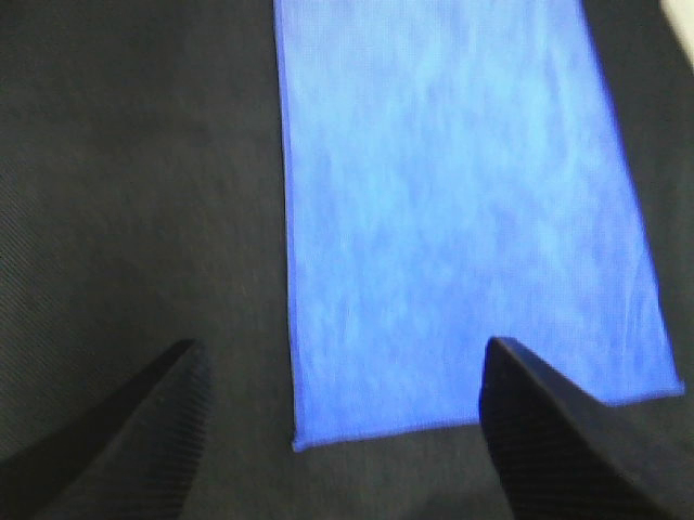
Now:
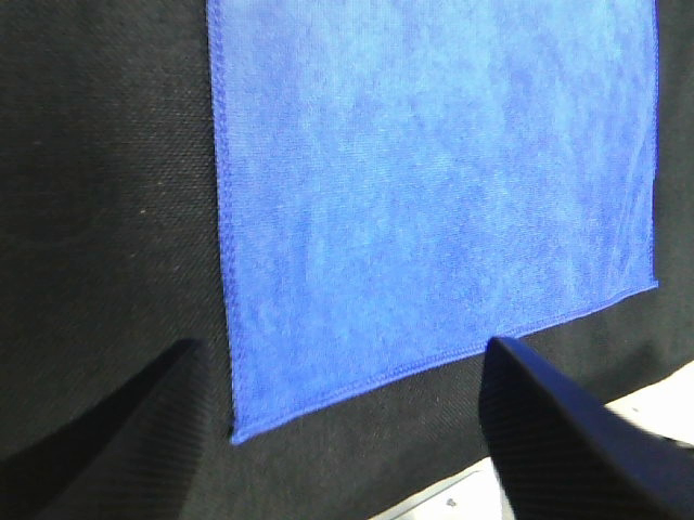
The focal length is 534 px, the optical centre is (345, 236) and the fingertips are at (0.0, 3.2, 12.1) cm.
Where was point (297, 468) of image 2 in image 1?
[342, 482]
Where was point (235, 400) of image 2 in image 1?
[295, 416]
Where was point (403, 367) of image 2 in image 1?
[426, 419]
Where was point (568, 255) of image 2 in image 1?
[575, 350]
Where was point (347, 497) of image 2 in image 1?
[384, 518]
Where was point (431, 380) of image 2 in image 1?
[452, 436]
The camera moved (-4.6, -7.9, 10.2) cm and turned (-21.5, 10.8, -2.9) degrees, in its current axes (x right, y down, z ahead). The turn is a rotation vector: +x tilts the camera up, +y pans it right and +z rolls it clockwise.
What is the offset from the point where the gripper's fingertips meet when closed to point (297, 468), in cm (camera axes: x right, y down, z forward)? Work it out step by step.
In image 1: (342, 482)
Lens distortion: small
Corrected for the turn = (342, 482) rotated by (21.5, -10.8, 2.9) degrees = (237, 265)
Parallax in y = 265 − 468 = -203 px
Pixels from centre = 265 − 236 = 29 px
Depth = (focal length × move down − pixels from centre × move ahead) / parallax = (534 × (-7.9) − 29 × 10.2) / (-203) = (-4218.6 − 295.8) / (-203) = -4514.4 / (-203) = 22.2 cm
Right of the camera = (x − centre x) × depth / focal length = (297 − 345) × 22.2 / 534 = -2.0 cm
Down from the camera = (y − centre y) × depth / focal length = (468 − 236) × 22.2 / 534 = 9.6 cm
From the fingertips = (right, down, depth) − fingertips = (-2.0, 9.6, 22.2) − (0.0, 3.2, 12.1) = (-2.0, 6.4, 10.1) cm
Between the fingers? no
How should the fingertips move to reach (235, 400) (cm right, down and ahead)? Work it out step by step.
In image 1: (295, 416)
Lens distortion: small
Corrected for the turn = (295, 416) rotated by (21.5, -10.8, 2.9) degrees = (191, 206)
Parallax in y = 206 − 400 = -194 px
Pixels from centre = 206 − 236 = -30 px
Depth = (focal length × move down − pixels from centre × move ahead) / parallax = (534 × (-7.9) − (-30) × 10.2) / (-194) = (-4218.6 − (-306)) / (-194) = -3912.6 / (-194) = 20.2 cm
Right of the camera = (x − centre x) × depth / focal length = (235 − 345) × 20.2 / 534 = -4.2 cm
Down from the camera = (y − centre y) × depth / focal length = (400 − 236) × 20.2 / 534 = 6.2 cm
From the fingertips = (right, down, depth) − fingertips = (-4.2, 6.2, 20.2) − (0.0, 3.2, 12.1) = (-4.2, 3.0, 8.1) cm
Between the fingers? no
